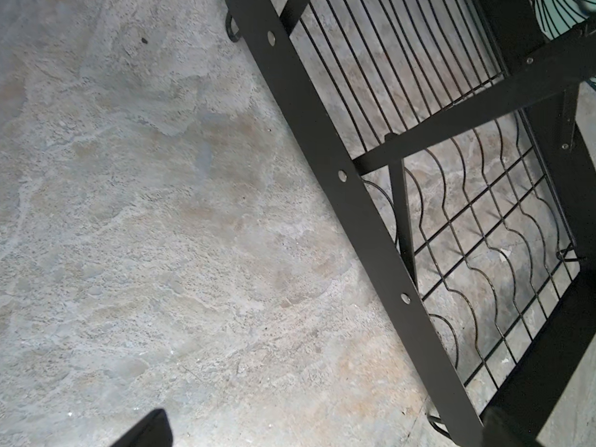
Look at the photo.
[request] gap between jaw tips and the dish rack at column 424, row 88?
A. 14.3 cm
B. 31.2 cm
[reply] B
